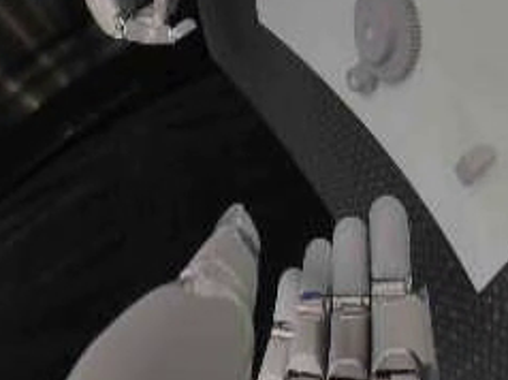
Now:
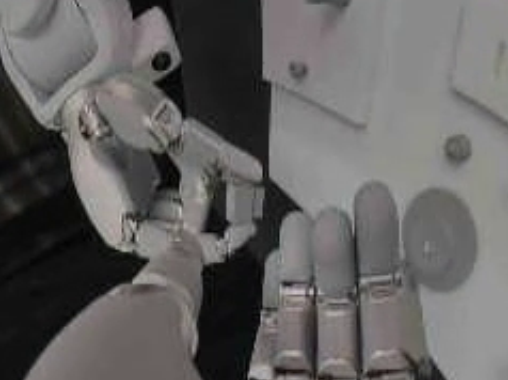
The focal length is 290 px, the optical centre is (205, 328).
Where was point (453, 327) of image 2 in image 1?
[412, 117]
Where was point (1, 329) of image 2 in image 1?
[30, 218]
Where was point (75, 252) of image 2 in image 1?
[99, 137]
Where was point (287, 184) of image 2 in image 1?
[270, 21]
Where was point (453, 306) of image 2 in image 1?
[405, 96]
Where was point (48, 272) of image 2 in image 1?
[72, 159]
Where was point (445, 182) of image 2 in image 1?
out of view
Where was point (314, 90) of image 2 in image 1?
out of view
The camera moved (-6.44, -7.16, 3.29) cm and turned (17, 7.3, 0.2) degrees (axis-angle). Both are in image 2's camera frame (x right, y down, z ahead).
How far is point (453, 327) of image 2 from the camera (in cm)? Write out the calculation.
Same point in image 1: (412, 117)
Lens distortion: too large to triangulate
Estimated depth ≈ 17.9 cm
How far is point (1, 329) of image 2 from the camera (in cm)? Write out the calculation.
Same point in image 1: (30, 218)
Lens distortion: too large to triangulate
Estimated depth ≈ 118.8 cm
